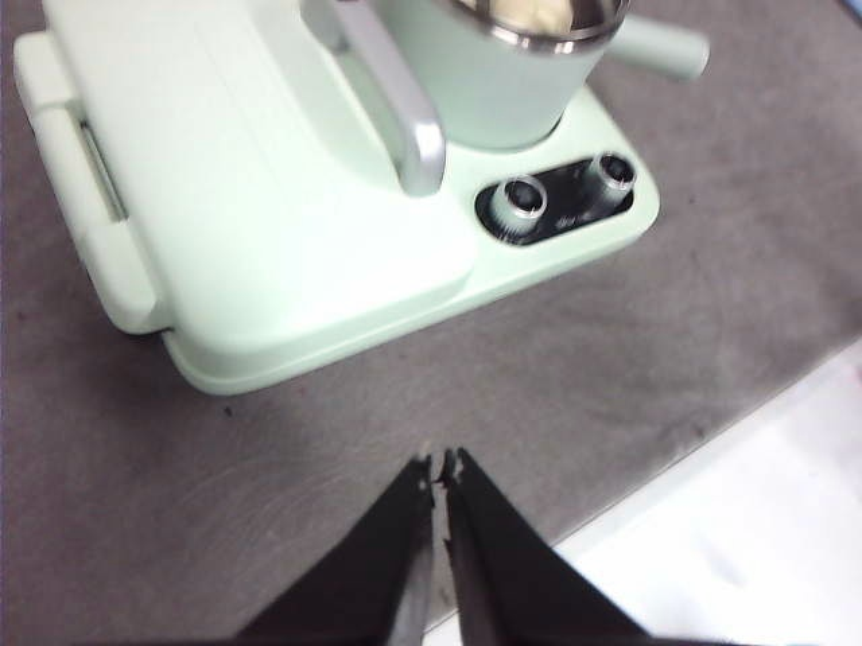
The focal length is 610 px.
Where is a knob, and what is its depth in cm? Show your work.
Location: (519, 202)
Endpoints: (502, 230), (533, 178)
Apparent size = √((533 − 502)² + (230 − 178)²) = 61 px
Real size ≈ 4.0 cm
Depth = focal length × real size ÷ apparent size = 610 × 4.0 ÷ 61 = 40.0 cm
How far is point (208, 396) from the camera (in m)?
0.349
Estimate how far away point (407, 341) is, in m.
0.402
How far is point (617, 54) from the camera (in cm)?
42.9
